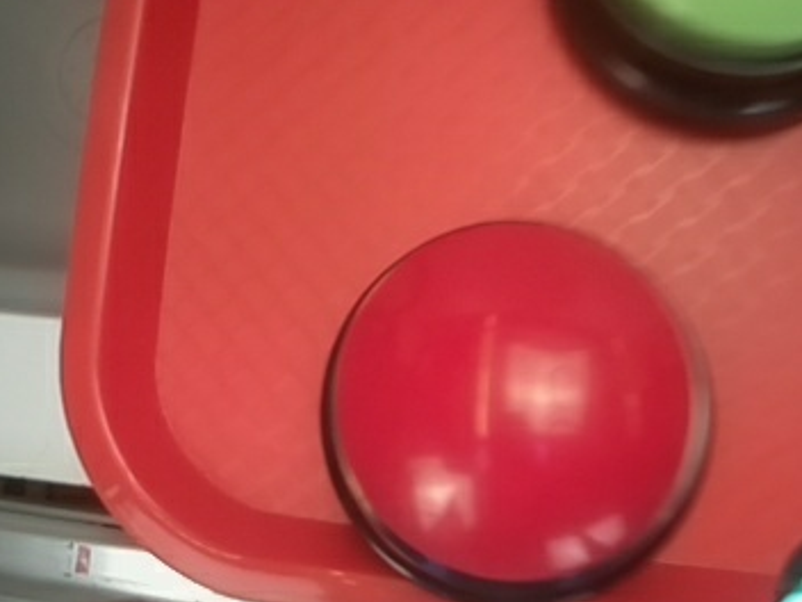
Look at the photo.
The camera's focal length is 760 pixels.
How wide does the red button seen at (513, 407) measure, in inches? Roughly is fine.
Just about 3 inches.
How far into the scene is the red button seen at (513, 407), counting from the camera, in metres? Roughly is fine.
Depth: 0.14 metres.
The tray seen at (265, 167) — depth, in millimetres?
About 182 millimetres.
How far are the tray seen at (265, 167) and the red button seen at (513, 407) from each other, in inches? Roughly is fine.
About 4 inches.
